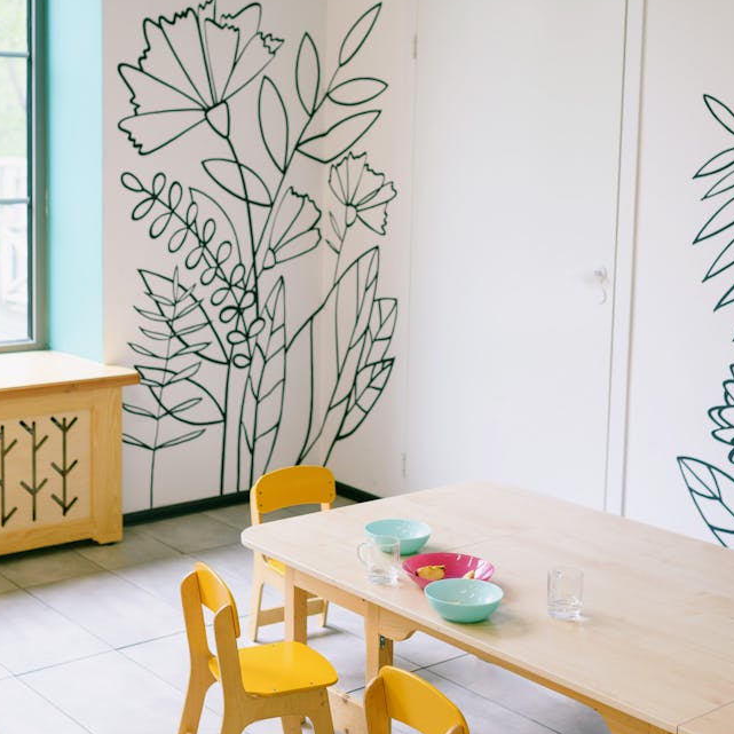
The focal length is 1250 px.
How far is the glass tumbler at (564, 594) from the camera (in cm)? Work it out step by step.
Endpoints: (566, 567), (565, 620)
Actual size ≈ 11.4 cm
Size in the image = √((566 − 565)² + (620 − 567)²) = 53 px
Distance from the camera = focal length × actual size ÷ size in the image = 1250 × 11.4 ÷ 53 = 268.9 cm
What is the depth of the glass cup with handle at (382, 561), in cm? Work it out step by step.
Endpoints: (379, 537), (379, 585)
Actual size ≈ 11.2 cm
Size in the image = 585 − 537 = 48 px
Distance from the camera = focal length × actual size ÷ size in the image = 1250 × 11.2 ÷ 48 = 291.7 cm
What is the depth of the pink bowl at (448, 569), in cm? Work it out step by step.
Endpoints: (405, 573), (490, 563)
Actual size ≈ 20.3 cm
Size in the image = √((490 − 405)² + (573 − 563)²) = 86 px
Distance from the camera = focal length × actual size ÷ size in the image = 1250 × 20.3 ÷ 86 = 295.1 cm
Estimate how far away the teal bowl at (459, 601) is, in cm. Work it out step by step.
Endpoints: (423, 593), (503, 593)
Actual size ≈ 17.5 cm
Size in the image = 503 − 423 = 80 px
Distance from the camera = focal length × actual size ÷ size in the image = 1250 × 17.5 ÷ 80 = 273.4 cm
